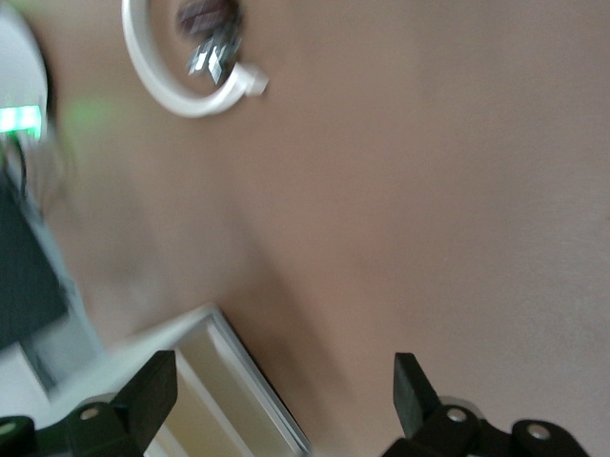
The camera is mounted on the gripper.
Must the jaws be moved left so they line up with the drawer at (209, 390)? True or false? true
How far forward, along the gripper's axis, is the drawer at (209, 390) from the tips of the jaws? Still 0.317 m.
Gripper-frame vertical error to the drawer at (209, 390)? Move 0.180 m down.
